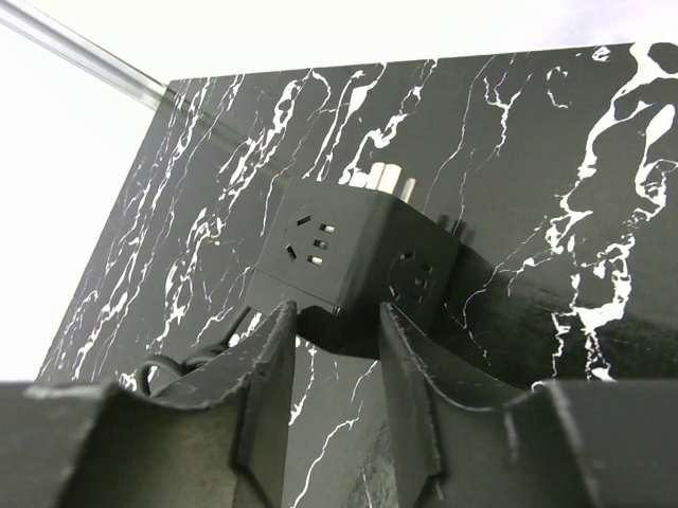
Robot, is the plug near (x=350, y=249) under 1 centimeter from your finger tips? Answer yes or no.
No.
